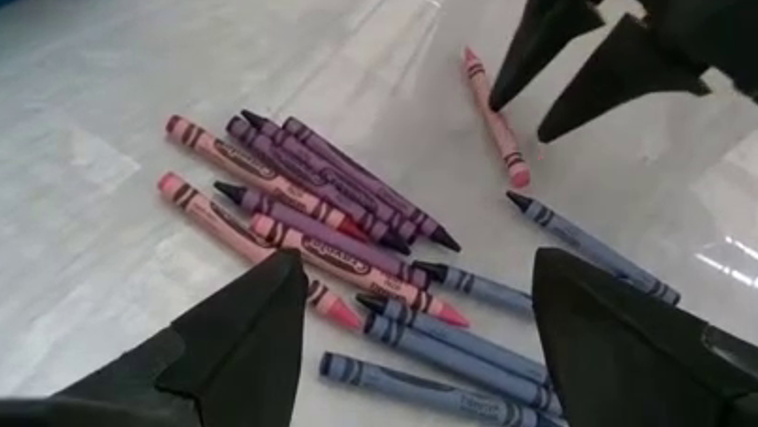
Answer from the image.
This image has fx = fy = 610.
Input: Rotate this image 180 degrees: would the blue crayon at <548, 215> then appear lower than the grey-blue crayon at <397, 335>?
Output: yes
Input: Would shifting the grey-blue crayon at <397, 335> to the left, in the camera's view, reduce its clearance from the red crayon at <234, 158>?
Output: yes
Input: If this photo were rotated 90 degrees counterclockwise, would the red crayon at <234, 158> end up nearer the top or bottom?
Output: bottom
